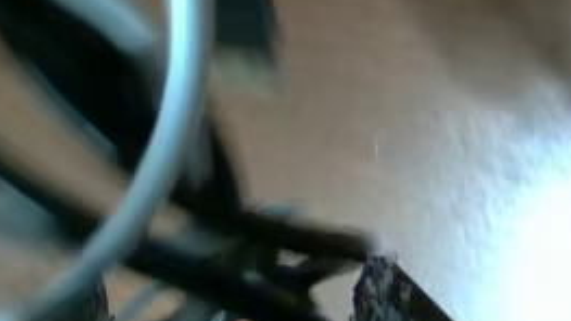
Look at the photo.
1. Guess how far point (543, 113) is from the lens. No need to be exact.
Close to 0.16m.
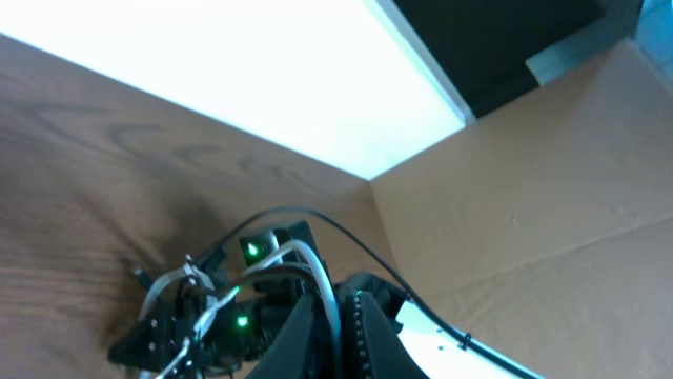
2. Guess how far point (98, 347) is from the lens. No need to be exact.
Close to 0.36m.
